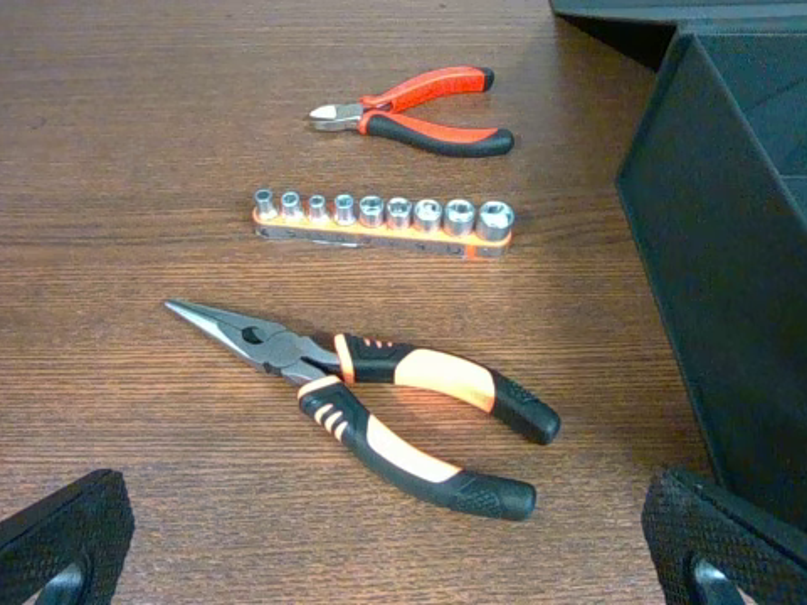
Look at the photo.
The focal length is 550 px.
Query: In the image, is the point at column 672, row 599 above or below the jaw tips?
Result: below
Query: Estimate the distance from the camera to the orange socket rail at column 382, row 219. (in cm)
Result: 25
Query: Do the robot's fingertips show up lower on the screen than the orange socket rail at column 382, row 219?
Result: yes
